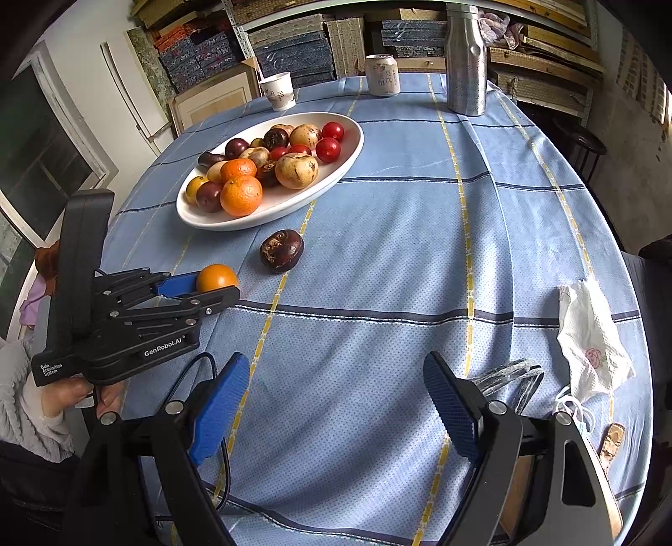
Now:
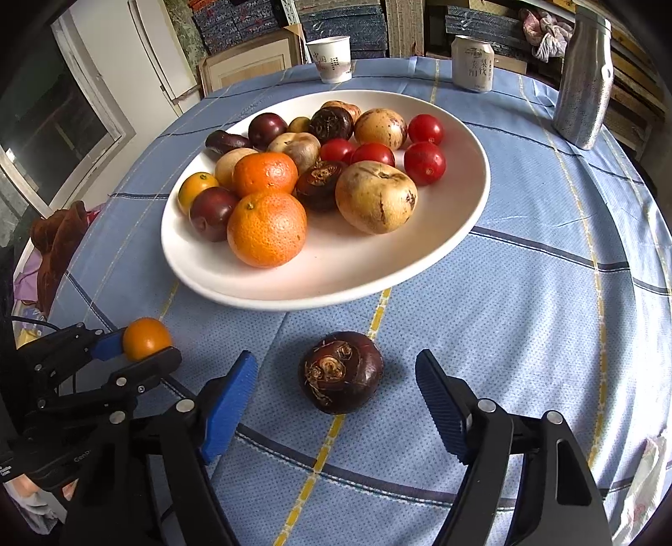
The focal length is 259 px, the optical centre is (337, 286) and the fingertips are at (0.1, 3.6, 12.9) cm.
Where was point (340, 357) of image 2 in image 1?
[279, 238]
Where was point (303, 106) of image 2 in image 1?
[260, 130]
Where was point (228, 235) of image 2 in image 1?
[221, 201]
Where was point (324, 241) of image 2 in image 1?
[273, 199]
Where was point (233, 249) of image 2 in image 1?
[224, 207]
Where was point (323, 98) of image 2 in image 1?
[272, 123]
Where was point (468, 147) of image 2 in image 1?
[355, 135]
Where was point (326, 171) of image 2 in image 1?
[272, 164]
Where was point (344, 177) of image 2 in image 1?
[278, 163]
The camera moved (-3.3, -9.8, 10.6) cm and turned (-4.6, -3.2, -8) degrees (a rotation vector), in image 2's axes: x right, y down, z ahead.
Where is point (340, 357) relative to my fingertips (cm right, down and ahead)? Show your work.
Same point in image 1: (279, 238)
Lens distortion: small
Without the rotation = (279, 238) rotated by (4.6, 3.2, 8) degrees = (302, 210)
Shift in y = 210 - 357 = -147 px
Pixels from centre = 210 - 286 = -76 px
Depth = (focal length · move down - pixels from centre · move ahead) / shift = (259 · (-9.8) - (-76) · 10.6) / (-147) = (-2538.2 - (-805.6)) / (-147) = -1732.6 / (-147) = 11.8 cm
Right of the camera = (x - centre x) · depth / focal length = (340 - 337) · 11.8 / 259 = 0.1 cm
Down from the camera = (y - centre y) · depth / focal length = (357 - 286) · 11.8 / 259 = 3.2 cm
From the fingertips = (right, down, depth) - fingertips = (0.1, 3.2, 11.8) - (0.1, 3.6, 12.9) = (0.0, -0.4, -1.1) cm
Is that point where the fingertips would close? yes
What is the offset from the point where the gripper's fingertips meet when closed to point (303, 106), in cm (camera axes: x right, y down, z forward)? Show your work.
Same point in image 1: (260, 130)
Lens distortion: too large to triangulate
Depth ≈ 23.4 cm
Right of the camera ≈ -3.7 cm
Down from the camera ≈ -19.8 cm
From the fingertips = (right, down, depth) - fingertips = (-3.7, -19.8, 23.4) - (0.1, 3.6, 12.9) = (-3.8, -23.4, 10.5) cm
Is that point where the fingertips would close? no
